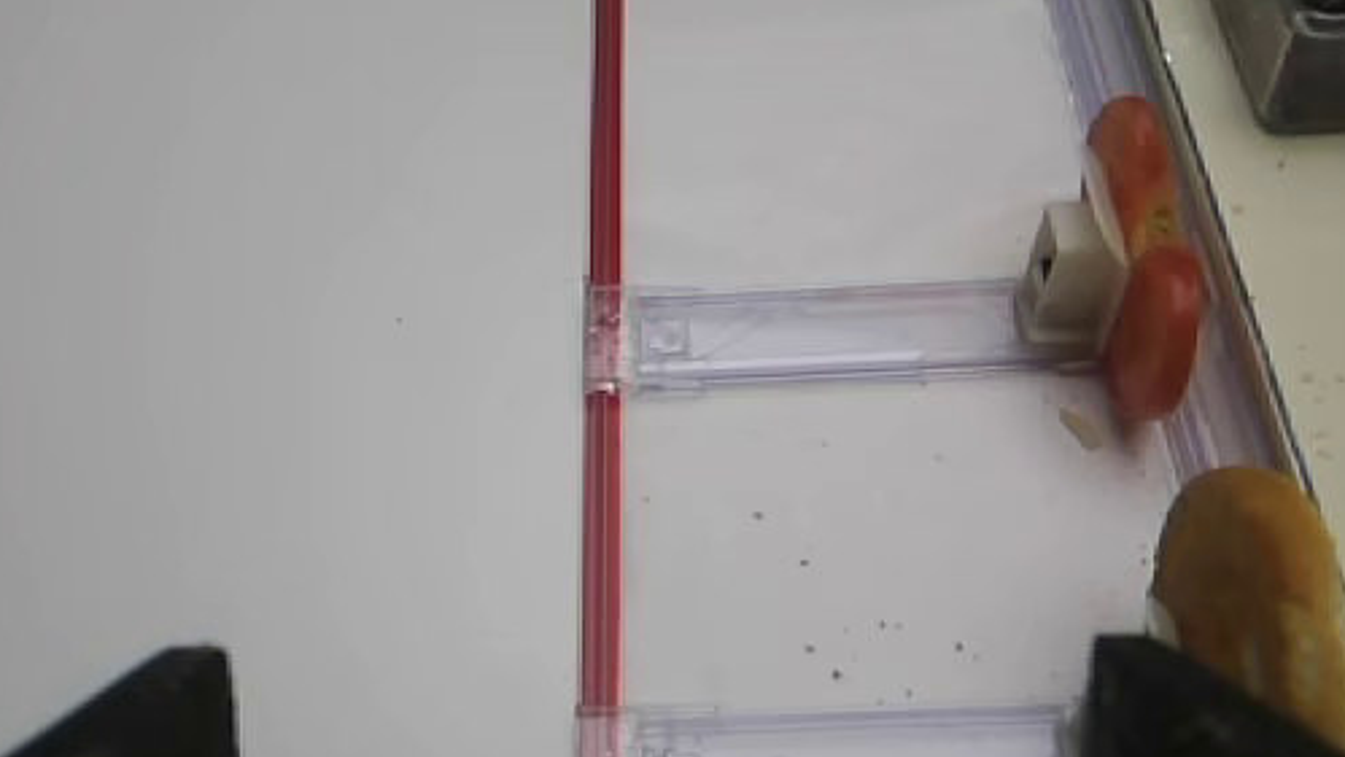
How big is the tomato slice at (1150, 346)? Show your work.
Real size ≈ 4.7 cm
Edge pixels: (1136, 421), (1171, 246)
Size in the image = √((1171 - 1136)² + (421 - 246)²) = 178 px
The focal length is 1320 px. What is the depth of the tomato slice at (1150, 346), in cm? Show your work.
Distance = focal length × real size / size in the image = 1320 × 4.7 / 178 = 34.9 cm
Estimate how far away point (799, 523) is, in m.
0.371
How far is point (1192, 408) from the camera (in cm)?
38.0
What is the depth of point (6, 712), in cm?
35.6
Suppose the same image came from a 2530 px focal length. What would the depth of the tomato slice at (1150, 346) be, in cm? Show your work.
Distance = focal length × real size / size in the image = 2530 × 4.7 / 178 = 66.8 cm
